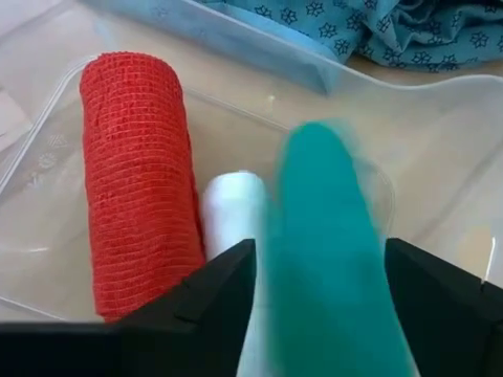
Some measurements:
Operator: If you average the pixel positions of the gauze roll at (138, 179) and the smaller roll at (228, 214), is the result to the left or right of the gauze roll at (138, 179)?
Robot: right
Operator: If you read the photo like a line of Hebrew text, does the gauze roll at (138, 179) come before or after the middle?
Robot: after
